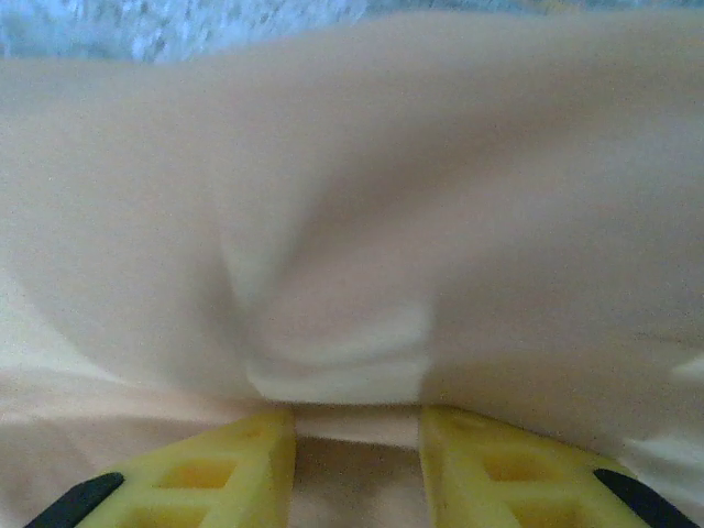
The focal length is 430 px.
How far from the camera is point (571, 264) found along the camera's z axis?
0.083 metres

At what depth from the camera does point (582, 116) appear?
0.250 ft

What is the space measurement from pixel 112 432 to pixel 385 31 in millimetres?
111

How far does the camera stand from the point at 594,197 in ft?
0.261

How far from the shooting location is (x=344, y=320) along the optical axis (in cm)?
9.2

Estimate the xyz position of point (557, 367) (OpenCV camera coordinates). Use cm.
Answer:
(4.2, 2.1, 8.8)

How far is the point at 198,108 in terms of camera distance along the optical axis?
86 mm

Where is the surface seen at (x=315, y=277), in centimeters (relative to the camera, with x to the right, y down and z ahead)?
(-0.8, 0.3, 9.1)

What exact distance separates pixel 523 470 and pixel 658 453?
4.1 centimetres

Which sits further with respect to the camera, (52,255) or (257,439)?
(52,255)

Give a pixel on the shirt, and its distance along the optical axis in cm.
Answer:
(352, 220), 8.7 cm

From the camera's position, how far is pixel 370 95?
0.080 metres

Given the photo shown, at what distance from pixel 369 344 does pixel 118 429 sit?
0.067 metres

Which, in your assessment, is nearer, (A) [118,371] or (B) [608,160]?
(B) [608,160]

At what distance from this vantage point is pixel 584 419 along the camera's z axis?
8.9cm

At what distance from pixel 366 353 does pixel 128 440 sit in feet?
0.212

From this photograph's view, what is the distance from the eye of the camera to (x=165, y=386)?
0.332 feet
